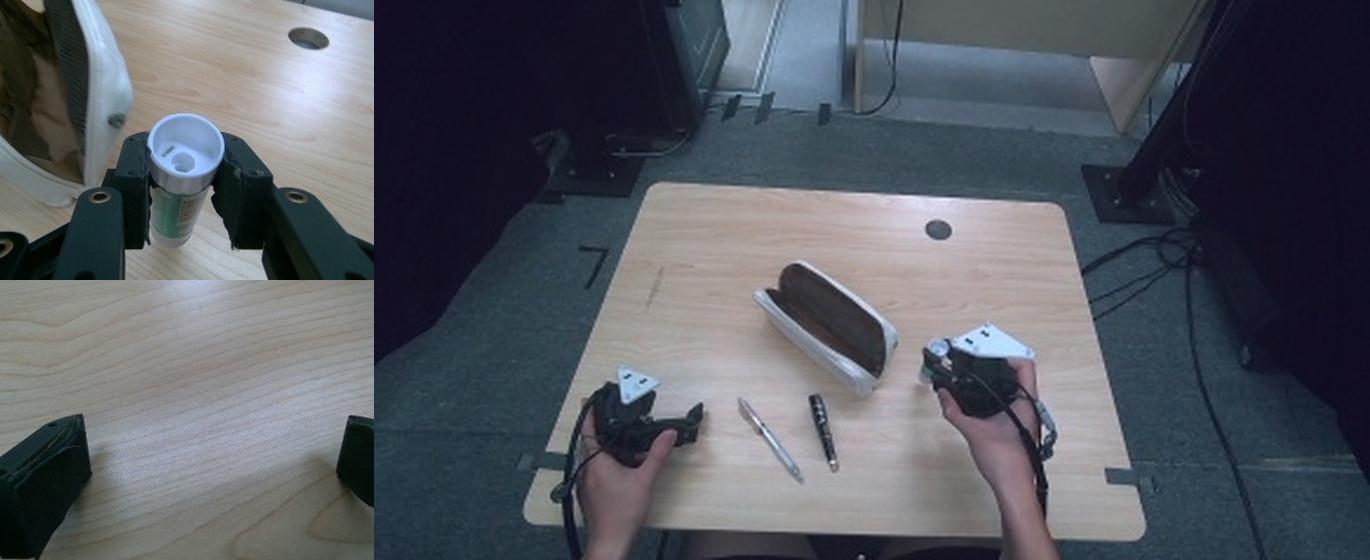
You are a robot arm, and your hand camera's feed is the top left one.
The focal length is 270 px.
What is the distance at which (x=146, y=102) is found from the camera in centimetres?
26.9

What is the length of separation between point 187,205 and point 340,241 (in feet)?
0.176

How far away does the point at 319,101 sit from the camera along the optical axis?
0.286 meters

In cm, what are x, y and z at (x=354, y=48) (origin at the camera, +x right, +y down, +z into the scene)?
(20.3, -11.2, 34.7)

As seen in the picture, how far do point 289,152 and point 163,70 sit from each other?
0.155 m

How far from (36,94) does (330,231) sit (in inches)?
10.80

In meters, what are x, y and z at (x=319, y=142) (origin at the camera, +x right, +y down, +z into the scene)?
(0.118, 0.002, 0.255)

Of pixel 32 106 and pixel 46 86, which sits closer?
pixel 32 106

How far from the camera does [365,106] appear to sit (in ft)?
0.942

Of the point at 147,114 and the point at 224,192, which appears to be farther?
the point at 147,114

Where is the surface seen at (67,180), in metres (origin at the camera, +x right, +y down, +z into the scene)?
(-0.078, 0.026, 0.167)

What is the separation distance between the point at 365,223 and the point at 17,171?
0.241 metres

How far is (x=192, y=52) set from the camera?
0.322 metres

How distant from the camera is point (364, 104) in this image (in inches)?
11.40

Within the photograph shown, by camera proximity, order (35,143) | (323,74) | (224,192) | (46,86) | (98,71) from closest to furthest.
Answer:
(224,192)
(98,71)
(35,143)
(46,86)
(323,74)

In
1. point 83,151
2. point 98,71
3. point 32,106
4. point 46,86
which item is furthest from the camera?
point 46,86

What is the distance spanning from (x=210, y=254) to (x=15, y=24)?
29.3cm

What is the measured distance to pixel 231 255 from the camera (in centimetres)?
18.9

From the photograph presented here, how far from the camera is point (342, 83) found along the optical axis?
12.06 inches

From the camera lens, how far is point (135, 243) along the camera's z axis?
0.077m

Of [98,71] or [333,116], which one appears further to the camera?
[333,116]

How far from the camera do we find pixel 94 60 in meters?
0.138

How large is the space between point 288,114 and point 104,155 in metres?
0.189
